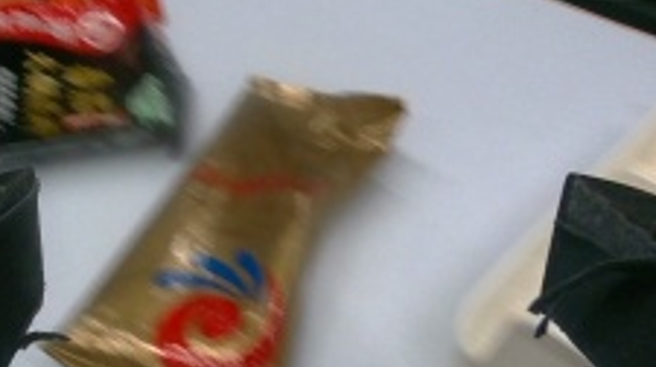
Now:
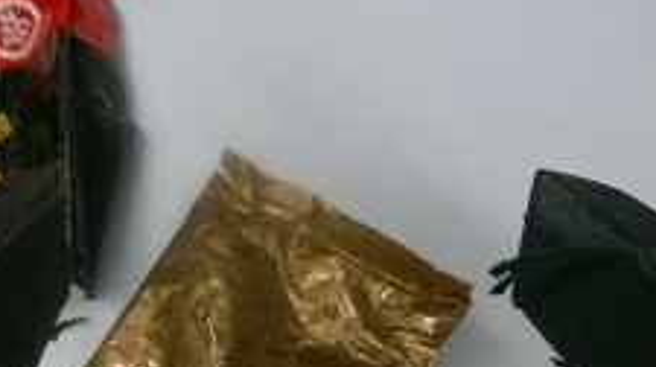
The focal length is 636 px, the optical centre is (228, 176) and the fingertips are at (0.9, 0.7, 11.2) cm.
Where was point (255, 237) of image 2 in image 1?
[278, 114]
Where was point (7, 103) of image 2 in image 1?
[103, 67]
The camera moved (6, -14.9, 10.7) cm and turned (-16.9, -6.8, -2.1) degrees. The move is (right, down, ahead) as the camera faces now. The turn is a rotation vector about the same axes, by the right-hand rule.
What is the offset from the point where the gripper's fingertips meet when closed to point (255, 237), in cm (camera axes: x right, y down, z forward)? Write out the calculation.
In image 1: (278, 114)
Lens distortion: small
Corrected for the turn = (278, 114) rotated by (16.9, 6.8, 2.1) degrees = (369, -87)
Parallax in y = -87 − 237 = -324 px
Pixels from centre = -87 − 176 = -263 px
Depth = (focal length × move down − pixels from centre × move ahead) ÷ parallax = (636 × (-14.9) − (-263) × 10.7) ÷ (-324) = (-9476.4 − (-2814.1)) ÷ (-324) = -6662.3 ÷ (-324) = 20.6 cm
Right of the camera = (x − centre x) × depth ÷ focal length = (255 − 228) × 20.6 ÷ 636 = 0.9 cm
Down from the camera = (y − centre y) × depth ÷ focal length = (237 − 176) × 20.6 ÷ 636 = 2.0 cm
Offset = (right, down, depth) − fingertips = (0.9, 2.0, 20.6) − (0.9, 0.7, 11.2) = (0.0, 1.3, 9.4) cm
Between the fingers? no
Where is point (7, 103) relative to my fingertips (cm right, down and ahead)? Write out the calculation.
In image 1: (103, 67)
Lens distortion: small
Corrected for the turn = (103, 67) rotated by (16.9, 6.8, 2.1) degrees = (180, -143)
Parallax in y = -143 − 103 = -246 px
Pixels from centre = -143 − 176 = -319 px
Depth = (focal length × move down − pixels from centre × move ahead) ÷ parallax = (636 × (-14.9) − (-319) × 10.7) ÷ (-246) = (-9476.4 − (-3413.3)) ÷ (-246) = -6063.1 ÷ (-246) = 24.6 cm
Right of the camera = (x − centre x) × depth ÷ focal length = (7 − 228) × 24.6 ÷ 636 = -8.5 cm
Down from the camera = (y − centre y) × depth ÷ focal length = (103 − 176) × 24.6 ÷ 636 = -2.8 cm
Offset = (right, down, depth) − fingertips = (-8.5, -2.8, 24.6) − (0.9, 0.7, 11.2) = (-9.4, -3.5, 13.4) cm
Between the fingers? no
